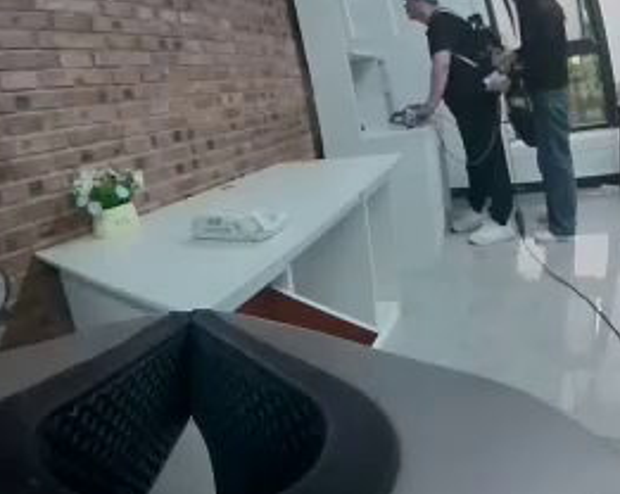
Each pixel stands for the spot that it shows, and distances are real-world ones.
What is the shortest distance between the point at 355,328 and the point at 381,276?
2.897ft

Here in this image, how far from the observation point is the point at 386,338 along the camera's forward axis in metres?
1.59

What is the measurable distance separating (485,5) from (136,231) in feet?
10.39

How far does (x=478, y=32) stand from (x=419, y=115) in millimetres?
593

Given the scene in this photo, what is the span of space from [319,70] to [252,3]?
0.56 meters

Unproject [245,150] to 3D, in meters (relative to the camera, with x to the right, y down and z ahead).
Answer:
(-0.275, -0.418, 1.542)

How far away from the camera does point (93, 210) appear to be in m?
0.78

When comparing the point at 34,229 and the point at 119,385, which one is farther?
the point at 34,229

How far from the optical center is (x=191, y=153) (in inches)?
48.84

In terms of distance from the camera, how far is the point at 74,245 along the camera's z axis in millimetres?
811

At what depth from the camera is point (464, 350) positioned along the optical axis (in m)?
1.46

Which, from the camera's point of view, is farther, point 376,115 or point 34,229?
point 376,115

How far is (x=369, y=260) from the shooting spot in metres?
1.30

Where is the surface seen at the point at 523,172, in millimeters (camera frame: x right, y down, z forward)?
(1694, -488, 2759)

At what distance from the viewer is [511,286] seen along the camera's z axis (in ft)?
5.86

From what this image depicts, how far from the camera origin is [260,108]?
5.345 feet

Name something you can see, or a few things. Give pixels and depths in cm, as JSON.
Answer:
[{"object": "desk", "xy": [233, 233], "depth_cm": 72.8}]

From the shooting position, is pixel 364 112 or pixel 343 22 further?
pixel 364 112
